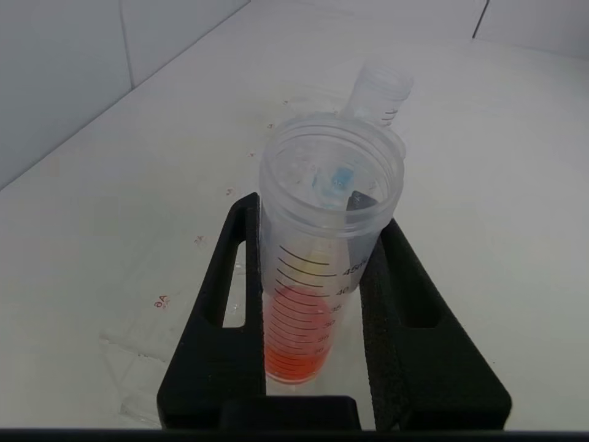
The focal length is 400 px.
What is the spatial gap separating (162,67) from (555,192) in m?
0.446

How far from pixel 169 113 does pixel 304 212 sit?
35.5 cm

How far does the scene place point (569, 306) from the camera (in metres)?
0.284

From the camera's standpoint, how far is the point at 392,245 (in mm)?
103

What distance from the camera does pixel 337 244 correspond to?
0.098 m

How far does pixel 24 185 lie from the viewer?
0.989 feet

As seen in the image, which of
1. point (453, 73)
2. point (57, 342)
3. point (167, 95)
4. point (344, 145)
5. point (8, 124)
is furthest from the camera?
point (453, 73)

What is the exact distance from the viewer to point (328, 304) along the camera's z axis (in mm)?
115

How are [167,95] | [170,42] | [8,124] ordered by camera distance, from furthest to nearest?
[170,42] > [167,95] > [8,124]

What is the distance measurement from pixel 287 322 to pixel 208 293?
0.041 meters

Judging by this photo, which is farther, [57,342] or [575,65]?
[575,65]

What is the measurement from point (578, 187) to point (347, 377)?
1.044 ft

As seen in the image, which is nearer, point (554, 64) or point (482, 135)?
point (482, 135)

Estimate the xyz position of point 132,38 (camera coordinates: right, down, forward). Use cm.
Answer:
(-17.2, -19.4, 40.7)

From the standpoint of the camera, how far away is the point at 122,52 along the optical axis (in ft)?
1.297

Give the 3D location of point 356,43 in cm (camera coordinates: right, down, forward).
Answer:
(9.4, -27.2, 60.8)

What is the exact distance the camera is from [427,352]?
0.244ft

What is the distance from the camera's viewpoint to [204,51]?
0.524 metres

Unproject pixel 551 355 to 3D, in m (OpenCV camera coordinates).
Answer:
(0.159, 0.083, 0.254)

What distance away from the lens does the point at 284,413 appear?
0.061 m

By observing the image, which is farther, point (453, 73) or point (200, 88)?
point (453, 73)

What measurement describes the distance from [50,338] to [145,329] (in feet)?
0.174

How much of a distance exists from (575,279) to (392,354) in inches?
11.67
